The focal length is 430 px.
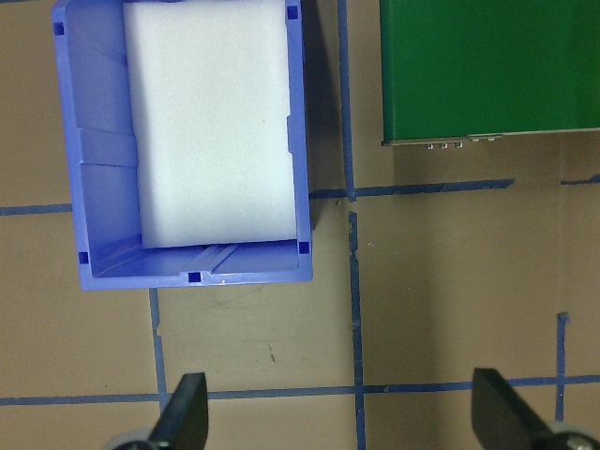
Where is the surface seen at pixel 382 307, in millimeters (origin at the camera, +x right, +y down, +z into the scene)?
(93, 97, 511)

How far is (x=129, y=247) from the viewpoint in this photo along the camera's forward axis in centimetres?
44.8

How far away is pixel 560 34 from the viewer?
399 millimetres

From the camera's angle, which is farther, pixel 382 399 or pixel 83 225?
pixel 382 399

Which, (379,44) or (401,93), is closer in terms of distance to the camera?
(401,93)

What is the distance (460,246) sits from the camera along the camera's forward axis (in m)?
0.498

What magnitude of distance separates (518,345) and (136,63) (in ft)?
1.749

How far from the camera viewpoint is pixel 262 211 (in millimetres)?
468

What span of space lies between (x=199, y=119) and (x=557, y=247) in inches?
16.71

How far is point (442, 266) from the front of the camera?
50.2 centimetres

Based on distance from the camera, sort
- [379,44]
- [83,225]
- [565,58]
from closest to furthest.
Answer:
[83,225] < [565,58] < [379,44]

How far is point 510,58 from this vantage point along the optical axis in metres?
0.403

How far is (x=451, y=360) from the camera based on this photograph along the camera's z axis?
0.516 m

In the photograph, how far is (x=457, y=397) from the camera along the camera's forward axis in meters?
0.521

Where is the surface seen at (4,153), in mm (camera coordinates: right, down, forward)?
(-351, -85, 506)

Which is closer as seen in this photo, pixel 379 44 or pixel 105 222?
pixel 105 222

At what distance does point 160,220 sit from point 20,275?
0.206 m

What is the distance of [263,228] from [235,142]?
0.096m

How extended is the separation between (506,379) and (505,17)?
39.7 centimetres

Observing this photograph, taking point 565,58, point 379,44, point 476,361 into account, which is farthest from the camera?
point 476,361

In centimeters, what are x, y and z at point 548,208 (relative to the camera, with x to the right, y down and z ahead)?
(27.6, -1.9, 48.8)

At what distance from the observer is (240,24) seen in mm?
449

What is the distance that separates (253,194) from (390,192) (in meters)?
0.155
